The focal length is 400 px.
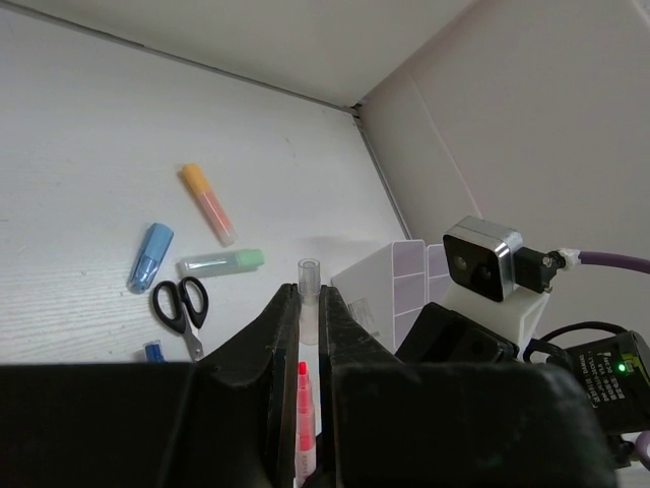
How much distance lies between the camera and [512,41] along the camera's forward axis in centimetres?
76.7

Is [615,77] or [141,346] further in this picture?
[615,77]

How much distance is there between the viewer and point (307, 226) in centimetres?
66.4

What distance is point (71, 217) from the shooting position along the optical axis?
0.41 meters

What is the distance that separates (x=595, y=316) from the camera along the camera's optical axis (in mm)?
723

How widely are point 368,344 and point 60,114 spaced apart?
50.7cm

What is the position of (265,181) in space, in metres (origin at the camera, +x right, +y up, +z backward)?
(-0.100, 0.110, -0.640)

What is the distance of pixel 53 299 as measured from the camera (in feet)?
1.21

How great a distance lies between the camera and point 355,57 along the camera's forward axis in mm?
794

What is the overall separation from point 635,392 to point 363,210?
615 mm

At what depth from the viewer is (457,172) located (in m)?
0.86

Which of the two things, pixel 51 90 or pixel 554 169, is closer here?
pixel 51 90

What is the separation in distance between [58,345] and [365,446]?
414 mm

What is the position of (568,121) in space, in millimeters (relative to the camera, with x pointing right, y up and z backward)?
(440, 235, -720)

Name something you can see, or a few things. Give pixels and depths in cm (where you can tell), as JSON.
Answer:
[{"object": "small clear cap", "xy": [307, 272]}, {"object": "green marker", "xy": [221, 262], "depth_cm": 49.9}, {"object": "blue marker", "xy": [150, 257], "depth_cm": 43.8}, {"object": "orange marker", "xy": [205, 201], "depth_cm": 52.4}]

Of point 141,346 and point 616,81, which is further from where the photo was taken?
point 616,81

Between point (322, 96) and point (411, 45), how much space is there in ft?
0.70

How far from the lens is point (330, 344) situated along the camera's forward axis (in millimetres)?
88
